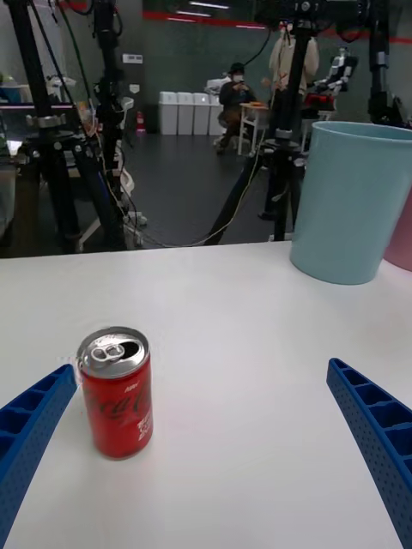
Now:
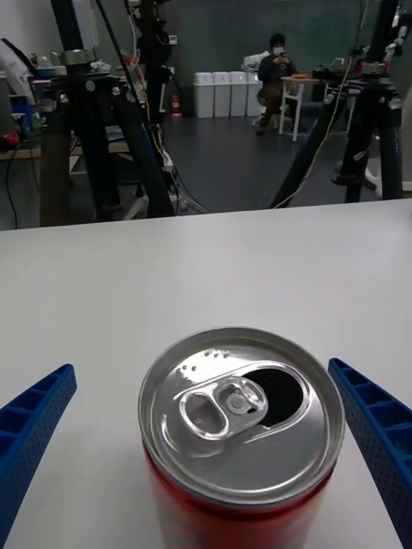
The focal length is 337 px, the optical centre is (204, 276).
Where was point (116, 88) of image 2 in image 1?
[78, 146]
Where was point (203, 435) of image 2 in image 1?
[99, 361]
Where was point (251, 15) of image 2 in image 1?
[214, 42]
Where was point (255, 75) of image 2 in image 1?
[217, 97]
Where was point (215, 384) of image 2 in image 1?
[107, 346]
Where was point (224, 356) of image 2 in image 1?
[113, 337]
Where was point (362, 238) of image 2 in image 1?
[248, 271]
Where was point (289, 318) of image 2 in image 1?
[182, 325]
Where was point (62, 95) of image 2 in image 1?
[34, 151]
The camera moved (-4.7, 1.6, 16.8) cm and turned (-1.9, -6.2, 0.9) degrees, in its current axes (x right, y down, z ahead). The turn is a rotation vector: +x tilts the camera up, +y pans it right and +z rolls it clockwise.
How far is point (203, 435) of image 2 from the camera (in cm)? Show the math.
In image 1: (99, 361)
Lens distortion: small
With the camera's turn undone = (99, 361) rotated by (1.9, 6.2, -0.9) degrees = (140, 348)
Disparity in y = 348 - 435 = -87 px
Pixels from centre = 348 - 276 = 72 px
Depth = (focal length * move down - pixels from centre * move ahead) / disparity = (337 * 1.6 - 72 * 16.8) / (-87) = (539.2 - 1209.6) / (-87) = -670.4 / (-87) = 7.7 cm
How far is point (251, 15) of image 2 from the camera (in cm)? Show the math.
In image 1: (214, 42)
Lens distortion: small
With the camera's turn undone = (214, 42) rotated by (1.9, 6.2, -0.9) degrees = (248, 22)
Disparity in y = 22 - 15 = 7 px, too small to triangulate
Estimated depth ~ 574.0 cm
